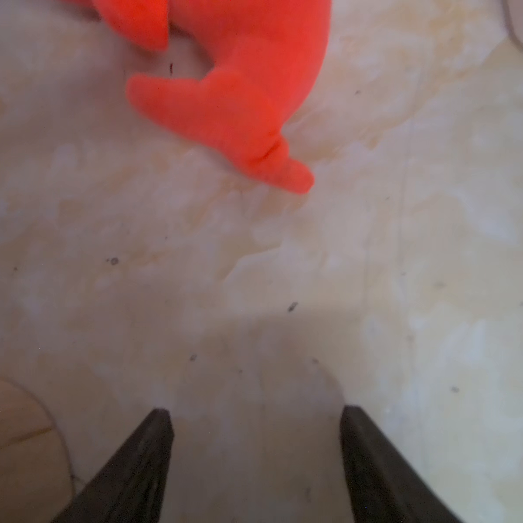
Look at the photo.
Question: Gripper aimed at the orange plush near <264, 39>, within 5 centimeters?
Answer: no

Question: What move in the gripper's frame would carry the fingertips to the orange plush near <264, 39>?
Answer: 0.4 centimeters to the right, then 10.5 centimeters up, then 5.7 centimeters forward

